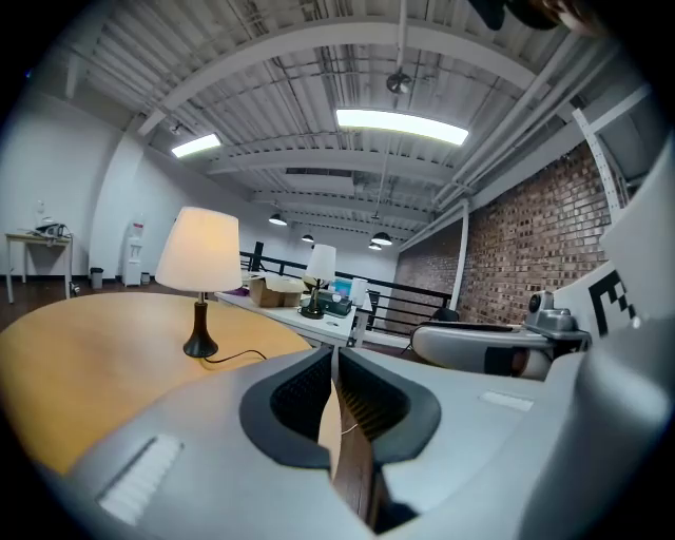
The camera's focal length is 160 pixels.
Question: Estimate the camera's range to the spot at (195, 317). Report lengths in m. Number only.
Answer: 0.32

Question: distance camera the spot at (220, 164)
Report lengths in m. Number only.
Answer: 2.74

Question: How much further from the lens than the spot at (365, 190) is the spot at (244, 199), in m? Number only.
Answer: 1.30

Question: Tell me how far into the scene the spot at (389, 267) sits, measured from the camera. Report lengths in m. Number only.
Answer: 4.76

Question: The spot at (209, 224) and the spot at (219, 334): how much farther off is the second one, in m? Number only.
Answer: 0.16

